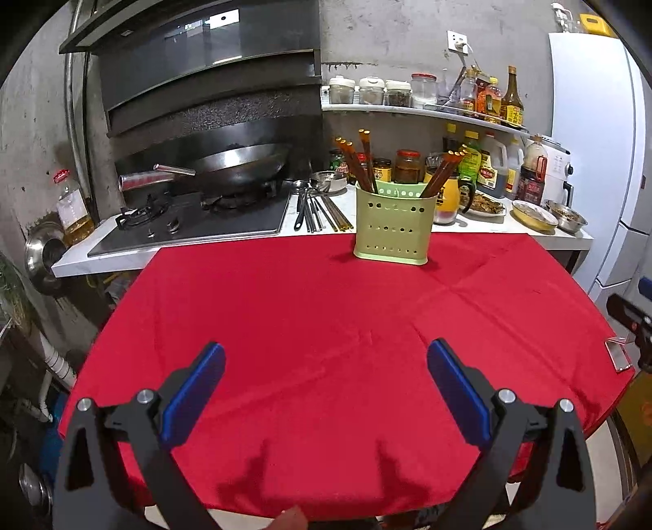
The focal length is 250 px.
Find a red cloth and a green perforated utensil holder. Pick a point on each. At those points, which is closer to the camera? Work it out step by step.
Red cloth: pixel (327, 414), depth ≈ 23.6 cm
Green perforated utensil holder: pixel (395, 221), depth ≈ 40.6 cm
Compare the depths: 23.6 < 40.6
Closer: red cloth
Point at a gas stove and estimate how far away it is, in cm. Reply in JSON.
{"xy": [182, 219], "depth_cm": 66.3}
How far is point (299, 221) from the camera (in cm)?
61.0
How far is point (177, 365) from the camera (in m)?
0.28
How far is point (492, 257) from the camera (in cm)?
45.3
